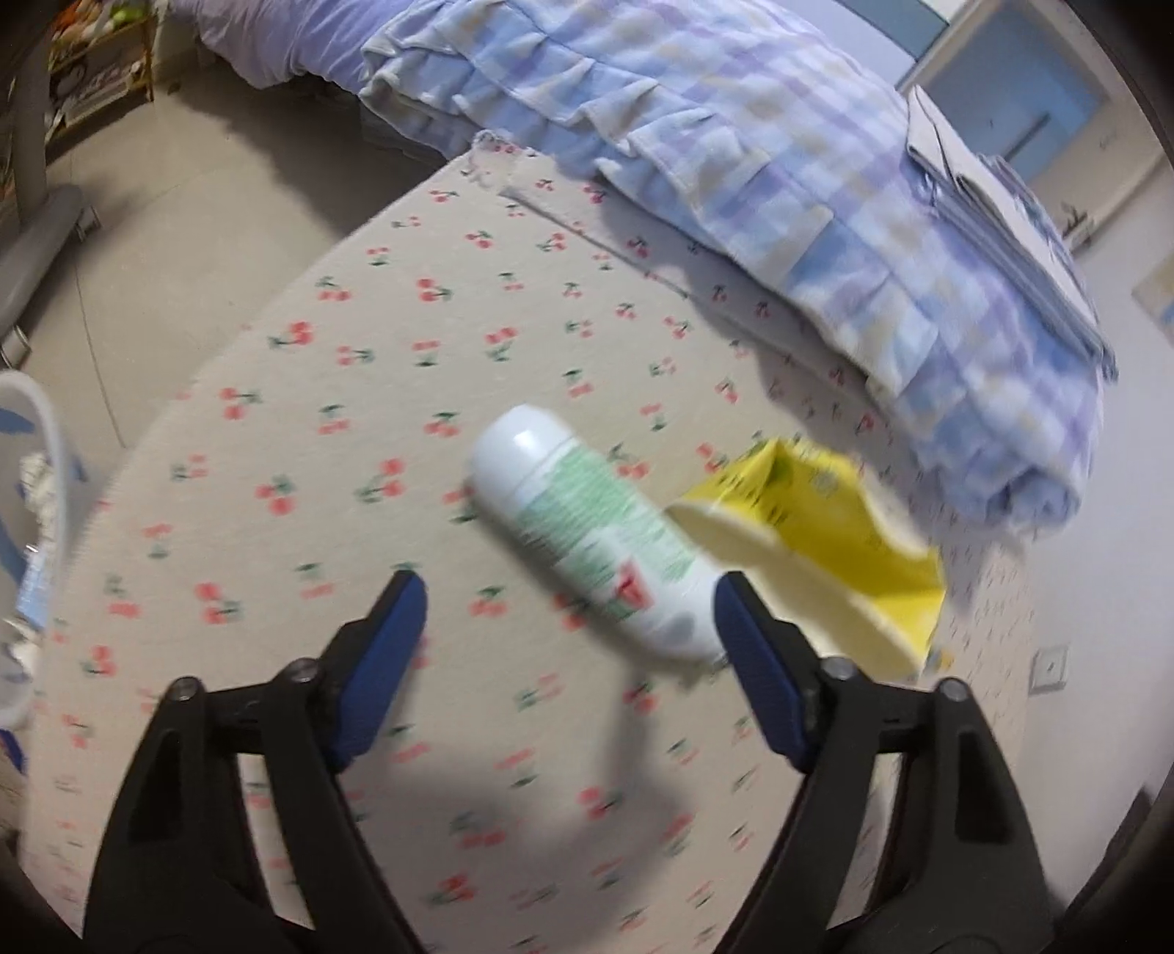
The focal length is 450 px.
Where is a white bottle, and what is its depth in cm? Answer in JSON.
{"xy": [536, 478], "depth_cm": 13.8}
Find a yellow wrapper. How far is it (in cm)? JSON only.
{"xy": [792, 514], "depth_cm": 17.5}
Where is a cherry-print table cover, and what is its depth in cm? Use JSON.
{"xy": [552, 789], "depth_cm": 12.7}
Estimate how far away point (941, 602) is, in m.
0.14
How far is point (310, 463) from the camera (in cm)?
14.3
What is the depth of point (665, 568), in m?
0.14
